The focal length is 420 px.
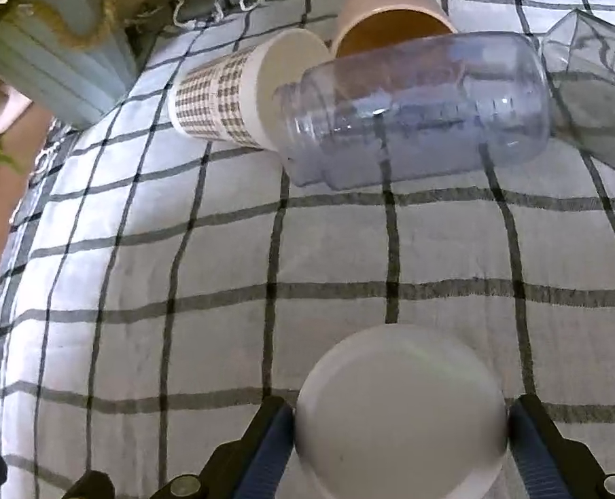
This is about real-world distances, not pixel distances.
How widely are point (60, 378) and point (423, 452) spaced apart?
0.791ft

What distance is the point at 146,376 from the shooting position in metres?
0.208

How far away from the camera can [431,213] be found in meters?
0.198

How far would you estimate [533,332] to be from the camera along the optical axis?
0.505ft

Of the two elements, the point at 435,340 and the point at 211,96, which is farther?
the point at 211,96

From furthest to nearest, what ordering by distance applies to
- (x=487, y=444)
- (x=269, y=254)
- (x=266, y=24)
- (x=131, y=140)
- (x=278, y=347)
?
(x=266, y=24) → (x=131, y=140) → (x=269, y=254) → (x=278, y=347) → (x=487, y=444)

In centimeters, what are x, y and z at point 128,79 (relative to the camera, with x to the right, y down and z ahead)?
(-18.8, -17.1, 37.2)

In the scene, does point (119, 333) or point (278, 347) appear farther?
point (119, 333)

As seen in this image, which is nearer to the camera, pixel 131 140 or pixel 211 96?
pixel 211 96

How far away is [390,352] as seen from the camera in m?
0.105

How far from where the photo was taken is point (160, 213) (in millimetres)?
263

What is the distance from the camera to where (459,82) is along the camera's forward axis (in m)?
0.158

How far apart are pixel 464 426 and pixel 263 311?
0.413 feet

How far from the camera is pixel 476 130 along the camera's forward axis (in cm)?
16.5

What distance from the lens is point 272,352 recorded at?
0.190 meters

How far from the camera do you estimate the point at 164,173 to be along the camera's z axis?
282 mm

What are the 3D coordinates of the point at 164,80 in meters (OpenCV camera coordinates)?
(-0.141, -0.159, 0.358)

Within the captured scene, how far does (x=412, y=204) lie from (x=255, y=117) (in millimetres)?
90

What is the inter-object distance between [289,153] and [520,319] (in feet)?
0.423

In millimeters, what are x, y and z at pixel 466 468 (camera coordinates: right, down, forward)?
(38, 55, 88)

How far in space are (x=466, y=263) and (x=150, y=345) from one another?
0.170 m

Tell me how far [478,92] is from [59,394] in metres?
0.288

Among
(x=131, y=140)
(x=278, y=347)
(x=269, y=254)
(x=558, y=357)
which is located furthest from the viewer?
(x=131, y=140)
